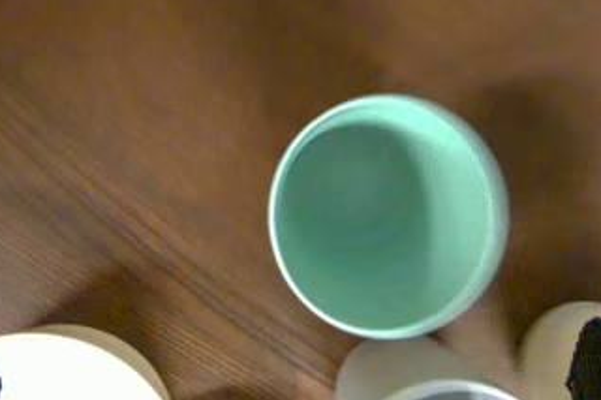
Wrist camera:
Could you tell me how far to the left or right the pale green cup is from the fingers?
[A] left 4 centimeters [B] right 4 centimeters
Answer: B
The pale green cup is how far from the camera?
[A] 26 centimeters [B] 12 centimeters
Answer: A
